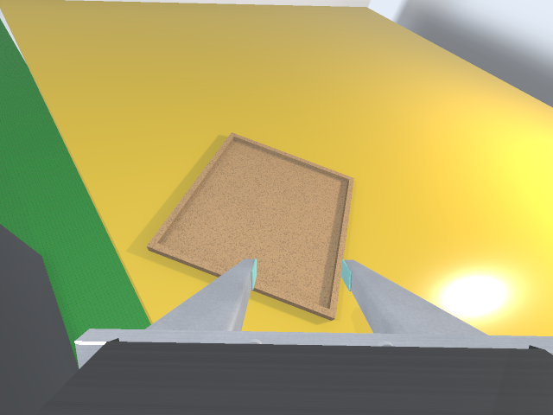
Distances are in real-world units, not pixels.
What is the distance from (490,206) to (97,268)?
1.40 meters

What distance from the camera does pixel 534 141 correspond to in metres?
0.66

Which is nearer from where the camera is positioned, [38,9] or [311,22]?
[38,9]

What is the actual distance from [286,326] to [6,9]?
0.81 m

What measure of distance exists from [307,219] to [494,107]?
825 mm

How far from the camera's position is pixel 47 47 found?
0.45 metres

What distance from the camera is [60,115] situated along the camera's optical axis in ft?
1.17

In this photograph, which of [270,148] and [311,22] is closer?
[270,148]

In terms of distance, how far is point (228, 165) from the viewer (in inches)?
14.35

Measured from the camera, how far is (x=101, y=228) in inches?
47.64

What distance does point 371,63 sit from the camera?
751 millimetres

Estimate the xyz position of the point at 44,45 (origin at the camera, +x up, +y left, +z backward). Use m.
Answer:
(0.303, 0.434, -0.452)

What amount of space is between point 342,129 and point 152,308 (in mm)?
448

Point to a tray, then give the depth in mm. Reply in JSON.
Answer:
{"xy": [264, 223], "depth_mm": 317}

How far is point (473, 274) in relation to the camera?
34.3 cm

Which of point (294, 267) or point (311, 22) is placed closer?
point (294, 267)

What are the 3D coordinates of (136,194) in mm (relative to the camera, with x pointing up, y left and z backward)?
(16, 177, -305)

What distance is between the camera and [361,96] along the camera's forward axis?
60.3cm
